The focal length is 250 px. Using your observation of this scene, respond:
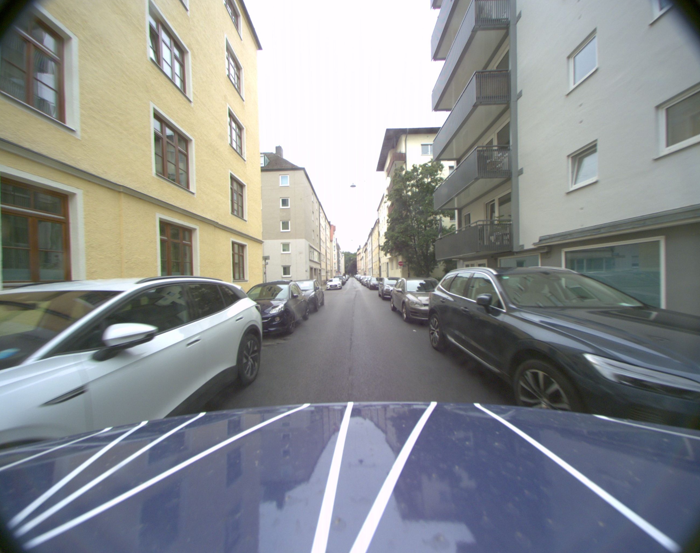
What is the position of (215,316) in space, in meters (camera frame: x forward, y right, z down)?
(3.26, -1.78, 0.52)

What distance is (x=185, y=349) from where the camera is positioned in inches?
94.8

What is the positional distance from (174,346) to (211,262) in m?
8.80

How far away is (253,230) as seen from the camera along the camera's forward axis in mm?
14647

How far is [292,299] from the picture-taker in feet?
24.3

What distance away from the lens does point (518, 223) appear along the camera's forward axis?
8.94 m

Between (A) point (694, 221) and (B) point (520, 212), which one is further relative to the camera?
(B) point (520, 212)

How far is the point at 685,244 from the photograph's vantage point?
178 inches

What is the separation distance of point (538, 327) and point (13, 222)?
8.33 m

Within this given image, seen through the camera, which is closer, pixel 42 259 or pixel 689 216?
pixel 689 216

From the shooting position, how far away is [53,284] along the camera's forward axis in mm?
5057

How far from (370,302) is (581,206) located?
1081cm

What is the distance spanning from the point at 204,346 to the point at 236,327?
2.54ft

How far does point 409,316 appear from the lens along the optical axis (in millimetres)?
7559

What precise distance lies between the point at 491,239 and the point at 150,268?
13032mm

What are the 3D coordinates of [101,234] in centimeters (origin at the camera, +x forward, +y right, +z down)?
(580, -580, -98)

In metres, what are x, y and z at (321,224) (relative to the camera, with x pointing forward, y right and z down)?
(45.19, -5.22, -9.53)

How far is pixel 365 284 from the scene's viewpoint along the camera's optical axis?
132ft

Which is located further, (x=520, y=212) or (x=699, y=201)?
(x=520, y=212)

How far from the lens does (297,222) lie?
29.8 m

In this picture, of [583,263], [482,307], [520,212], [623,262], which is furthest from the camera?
[520,212]

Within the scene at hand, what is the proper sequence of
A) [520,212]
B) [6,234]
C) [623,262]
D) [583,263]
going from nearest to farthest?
[6,234]
[623,262]
[583,263]
[520,212]

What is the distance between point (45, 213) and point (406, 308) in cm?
891
